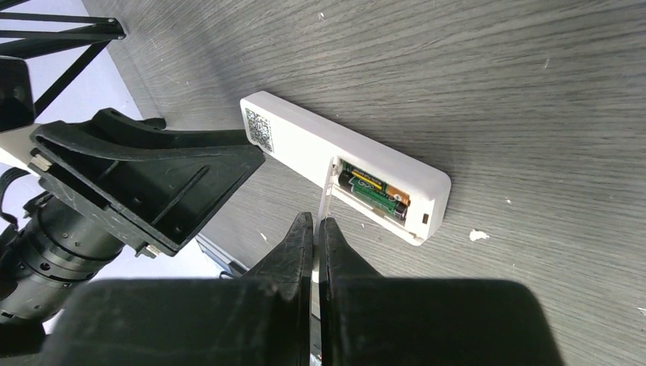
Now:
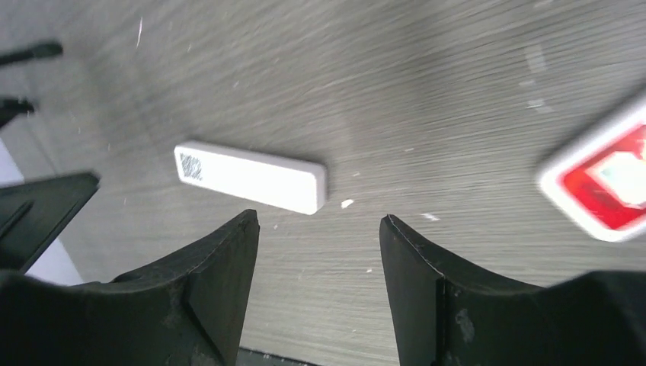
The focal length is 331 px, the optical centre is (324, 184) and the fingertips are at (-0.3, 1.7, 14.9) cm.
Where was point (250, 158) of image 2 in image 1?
[333, 139]
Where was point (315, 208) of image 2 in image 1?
[426, 234]
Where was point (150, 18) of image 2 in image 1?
out of view
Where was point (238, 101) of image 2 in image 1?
[325, 44]
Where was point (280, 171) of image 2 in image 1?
[380, 171]
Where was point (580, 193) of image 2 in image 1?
out of view
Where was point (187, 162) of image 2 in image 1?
[254, 123]
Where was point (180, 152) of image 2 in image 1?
[246, 108]
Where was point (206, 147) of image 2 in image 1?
[277, 108]
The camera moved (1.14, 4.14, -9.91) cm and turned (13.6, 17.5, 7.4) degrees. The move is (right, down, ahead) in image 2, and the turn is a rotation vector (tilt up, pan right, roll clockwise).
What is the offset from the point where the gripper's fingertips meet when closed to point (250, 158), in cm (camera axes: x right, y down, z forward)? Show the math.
In image 1: (333, 139)
Lens distortion: small
Corrected for the turn = (333, 139) rotated by (-13.6, -17.5, -7.4) degrees = (228, 224)
Disparity in y = 224 - 158 = 66 px
Pixels from centre = 224 - 184 = 40 px
Depth = (focal length * move down - pixels from centre * move ahead) / disparity = (331 * 4.14 - 40 * (-9.91)) / 66 = (1370.34 - (-396.4)) / 66 = 1766.74 / 66 = 26.8 cm
Right of the camera: about -6.1 cm
Down from the camera: about -2.0 cm
From the fingertips = (right, down, depth) - fingertips = (-6.1, -2.0, 26.8) - (-0.3, 1.7, 14.9) = (-5.8, -3.7, 11.9) cm
Between the fingers? no
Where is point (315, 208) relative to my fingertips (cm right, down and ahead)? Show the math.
In image 1: (426, 234)
Lens distortion: small
Corrected for the turn = (426, 234) rotated by (-13.6, -17.5, -7.4) degrees = (335, 307)
Disparity in y = 307 - 208 = 99 px
Pixels from centre = 307 - 184 = 123 px
Depth = (focal length * move down - pixels from centre * move ahead) / disparity = (331 * 4.14 - 123 * (-9.91)) / 99 = (1370.34 - (-1218.93)) / 99 = 2589.27 / 99 = 26.2 cm
Right of the camera = (x - centre x) * depth / focal length = (315 - 324) * 26.2 / 331 = -0.7 cm
Down from the camera = (y - centre y) * depth / focal length = (208 - 184) * 26.2 / 331 = 1.9 cm
From the fingertips = (right, down, depth) - fingertips = (-0.7, 1.9, 26.2) - (-0.3, 1.7, 14.9) = (-0.4, 0.2, 11.3) cm
Between the fingers? no
